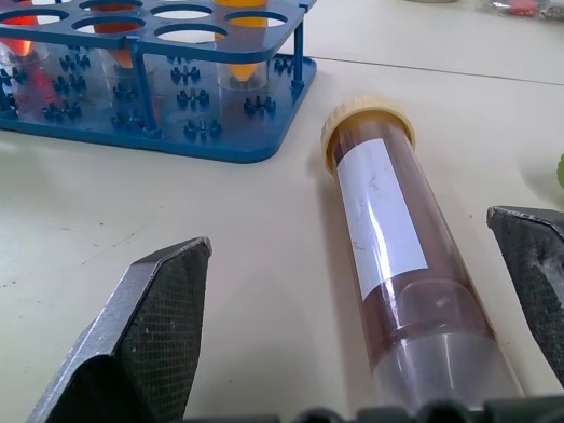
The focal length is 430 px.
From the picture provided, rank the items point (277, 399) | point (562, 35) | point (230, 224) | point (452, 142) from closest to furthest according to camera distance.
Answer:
point (277, 399), point (230, 224), point (452, 142), point (562, 35)

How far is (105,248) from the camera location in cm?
14.3

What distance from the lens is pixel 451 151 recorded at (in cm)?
19.7

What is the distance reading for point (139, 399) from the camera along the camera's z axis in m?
0.063

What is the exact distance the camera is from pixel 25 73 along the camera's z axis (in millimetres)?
236

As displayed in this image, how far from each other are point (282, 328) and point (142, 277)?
5.6 centimetres

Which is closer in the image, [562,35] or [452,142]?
[452,142]

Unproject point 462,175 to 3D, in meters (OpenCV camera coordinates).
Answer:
(0.078, -0.016, 0.183)

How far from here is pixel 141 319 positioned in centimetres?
6.6

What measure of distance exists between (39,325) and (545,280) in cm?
12.6

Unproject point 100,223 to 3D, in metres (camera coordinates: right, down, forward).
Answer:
(-0.065, 0.004, 0.152)

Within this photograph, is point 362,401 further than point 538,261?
Yes

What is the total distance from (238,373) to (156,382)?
0.139 feet

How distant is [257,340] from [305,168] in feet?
0.297

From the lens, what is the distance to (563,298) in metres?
0.071

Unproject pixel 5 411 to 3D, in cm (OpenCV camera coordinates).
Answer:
(-6.5, 4.8, 9.9)

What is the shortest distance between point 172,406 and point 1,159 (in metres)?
0.165

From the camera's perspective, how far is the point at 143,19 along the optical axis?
0.196 metres

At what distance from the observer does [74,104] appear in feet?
0.694

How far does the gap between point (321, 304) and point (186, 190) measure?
3.00 inches

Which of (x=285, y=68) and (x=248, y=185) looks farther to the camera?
(x=285, y=68)

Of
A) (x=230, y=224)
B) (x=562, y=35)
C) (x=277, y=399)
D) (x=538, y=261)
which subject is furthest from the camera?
(x=562, y=35)

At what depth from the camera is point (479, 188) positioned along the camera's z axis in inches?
6.95
